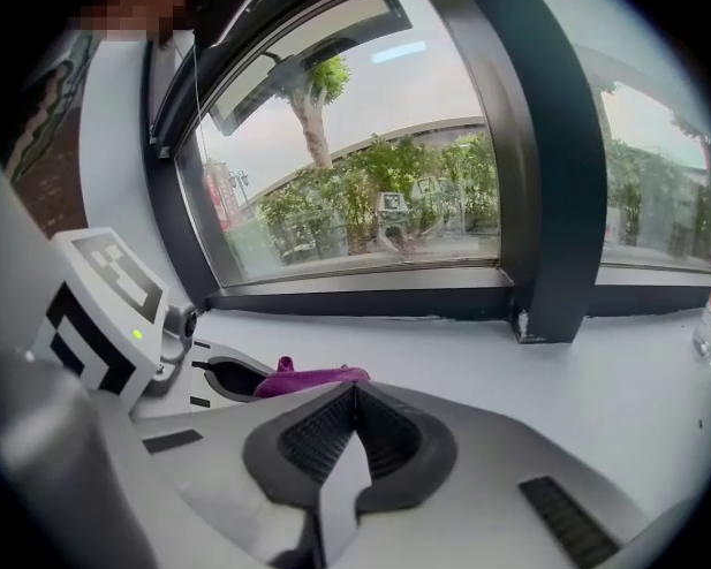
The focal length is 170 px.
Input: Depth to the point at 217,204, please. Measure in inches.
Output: 18.1 in.
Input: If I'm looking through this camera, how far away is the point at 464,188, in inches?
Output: 8.6 in.
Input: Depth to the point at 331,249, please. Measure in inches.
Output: 14.2 in.
